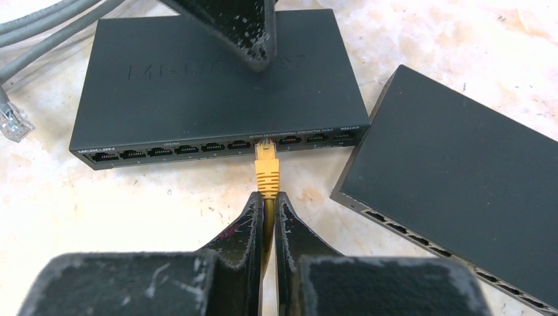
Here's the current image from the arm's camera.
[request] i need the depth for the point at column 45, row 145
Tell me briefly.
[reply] 0.183 m, roughly.
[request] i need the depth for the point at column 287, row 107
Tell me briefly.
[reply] 0.158 m, roughly.
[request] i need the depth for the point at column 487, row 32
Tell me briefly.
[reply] 0.237 m, roughly.
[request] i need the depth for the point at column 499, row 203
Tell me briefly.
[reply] 0.166 m, roughly.
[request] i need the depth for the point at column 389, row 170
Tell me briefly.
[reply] 0.168 m, roughly.
